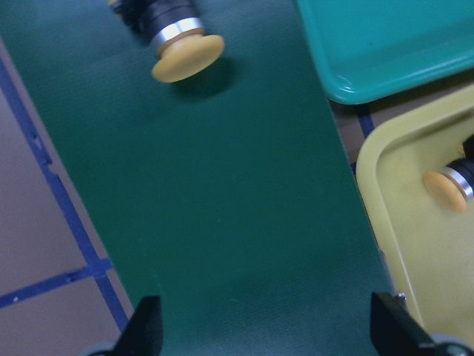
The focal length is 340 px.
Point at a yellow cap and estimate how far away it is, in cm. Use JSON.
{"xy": [189, 55], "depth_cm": 16.7}
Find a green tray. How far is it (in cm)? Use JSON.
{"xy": [375, 48], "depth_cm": 24.6}
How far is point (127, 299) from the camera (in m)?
0.266
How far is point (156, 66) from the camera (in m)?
0.169
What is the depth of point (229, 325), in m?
0.202
